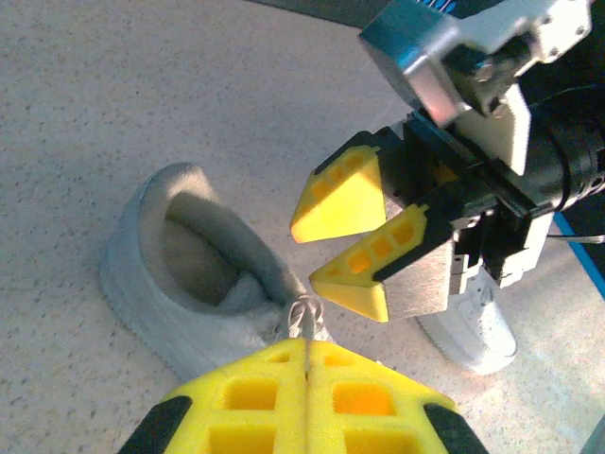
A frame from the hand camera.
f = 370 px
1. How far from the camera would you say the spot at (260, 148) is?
about 0.401 m
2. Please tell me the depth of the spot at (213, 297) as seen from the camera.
about 0.266 m
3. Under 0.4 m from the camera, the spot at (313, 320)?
yes
